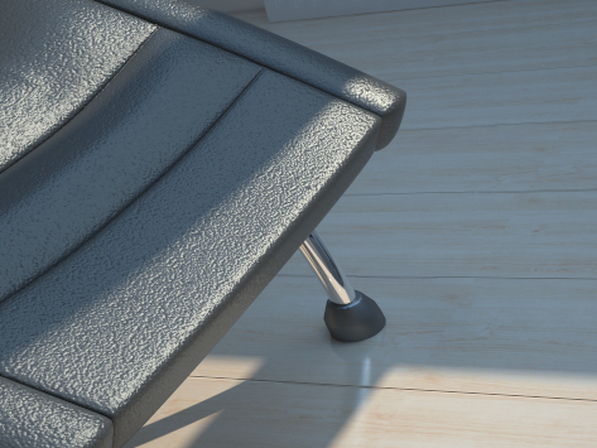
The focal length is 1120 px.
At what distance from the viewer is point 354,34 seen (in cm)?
258

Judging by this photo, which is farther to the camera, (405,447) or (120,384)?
(405,447)

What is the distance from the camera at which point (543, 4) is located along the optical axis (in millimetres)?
2445

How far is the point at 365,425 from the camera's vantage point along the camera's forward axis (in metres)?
1.23

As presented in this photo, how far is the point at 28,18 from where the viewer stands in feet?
3.83

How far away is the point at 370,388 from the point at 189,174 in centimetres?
42

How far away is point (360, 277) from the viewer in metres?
1.55

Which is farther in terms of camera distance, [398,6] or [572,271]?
[398,6]

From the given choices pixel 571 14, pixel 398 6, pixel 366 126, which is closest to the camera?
pixel 366 126

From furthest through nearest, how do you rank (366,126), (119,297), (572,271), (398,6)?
(398,6)
(572,271)
(366,126)
(119,297)

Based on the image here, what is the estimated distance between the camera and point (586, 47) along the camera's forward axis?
214 centimetres

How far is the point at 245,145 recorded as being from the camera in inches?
40.8

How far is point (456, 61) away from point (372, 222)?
68cm

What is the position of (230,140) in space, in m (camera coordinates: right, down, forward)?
(-0.06, -0.08, 1.04)

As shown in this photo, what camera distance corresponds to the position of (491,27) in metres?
2.39

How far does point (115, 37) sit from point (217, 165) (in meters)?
0.23

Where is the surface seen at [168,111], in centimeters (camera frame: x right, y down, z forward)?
(-12, -10, 106)

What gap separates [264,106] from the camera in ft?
3.57

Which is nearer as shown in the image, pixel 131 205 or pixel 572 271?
pixel 131 205

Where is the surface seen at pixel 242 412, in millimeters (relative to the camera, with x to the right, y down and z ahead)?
(-66, 222, 1319)

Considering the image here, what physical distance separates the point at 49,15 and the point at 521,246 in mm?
691

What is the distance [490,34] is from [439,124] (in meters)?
0.46

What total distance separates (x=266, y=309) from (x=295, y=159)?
1.76 ft
